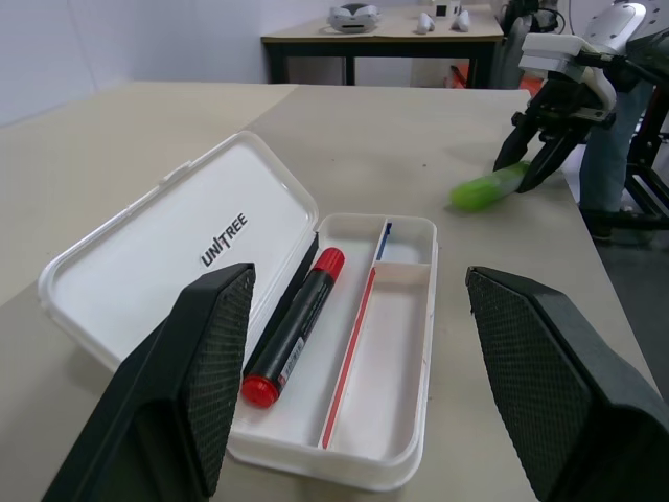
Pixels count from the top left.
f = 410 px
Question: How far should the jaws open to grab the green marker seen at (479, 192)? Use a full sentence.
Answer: To fit around the green marker seen at (479, 192), the fingers should spread 24 millimetres.

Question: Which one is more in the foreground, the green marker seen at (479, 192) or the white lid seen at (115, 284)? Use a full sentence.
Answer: Depth-wise, of the green marker seen at (479, 192) and the white lid seen at (115, 284), the nearer is the white lid.

